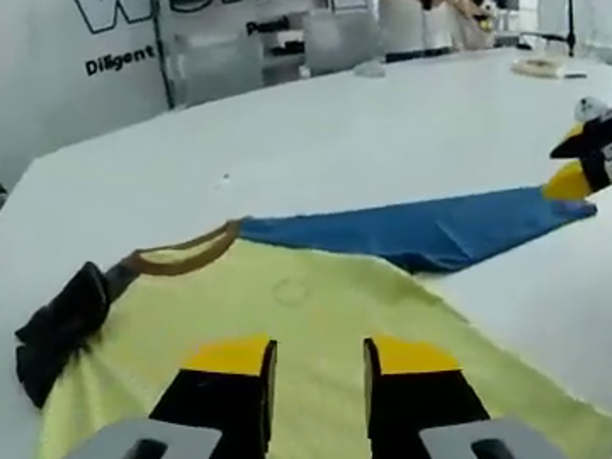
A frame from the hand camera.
Operator: Check which of the brown collar near <187, 254> and the white table near <442, 121> is farther from the camera.
Robot: The white table
Operator: what's the gap in depth from the dark sleeve near <63, 320> to the metal shelf rack near <254, 11>
(Unit: cm)
Robot: 222.2 centimeters
Operator: Depth estimate for pixel <512, 153>, please. (Unit: cm)
Robot: 50.6 centimeters
